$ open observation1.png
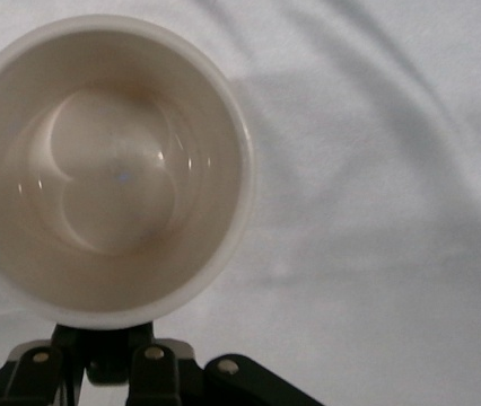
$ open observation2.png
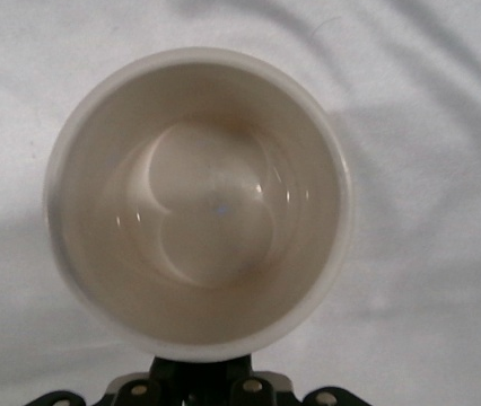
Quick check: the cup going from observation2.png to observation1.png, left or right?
left
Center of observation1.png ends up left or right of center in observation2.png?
right
